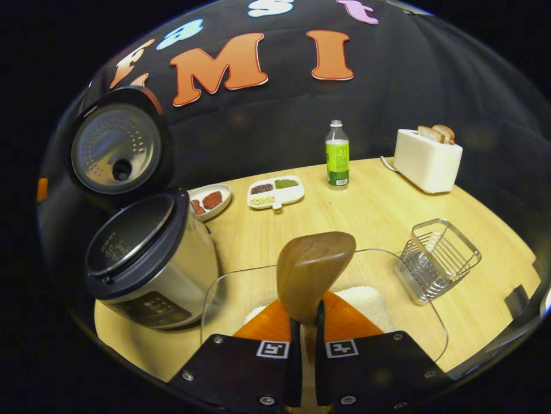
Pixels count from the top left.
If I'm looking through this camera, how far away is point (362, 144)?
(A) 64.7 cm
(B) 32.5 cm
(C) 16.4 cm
A
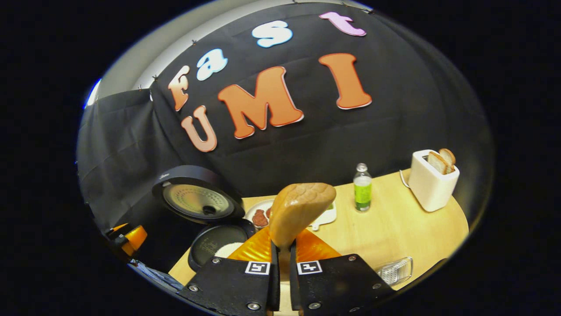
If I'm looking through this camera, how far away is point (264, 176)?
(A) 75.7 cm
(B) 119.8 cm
A
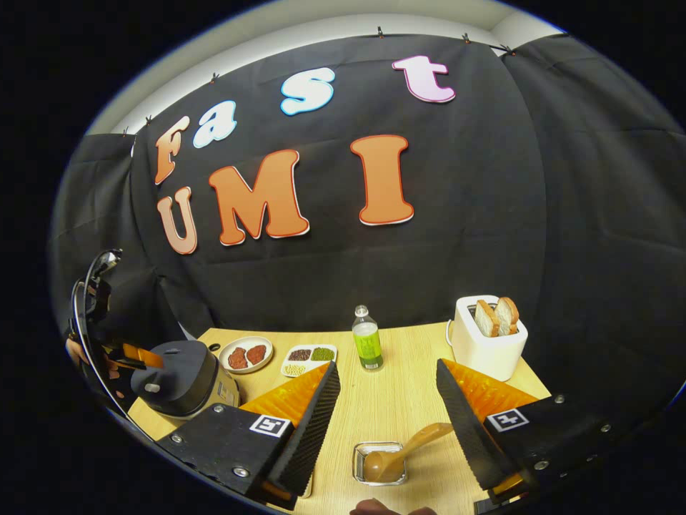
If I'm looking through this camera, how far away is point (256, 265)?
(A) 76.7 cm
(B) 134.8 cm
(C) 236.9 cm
A
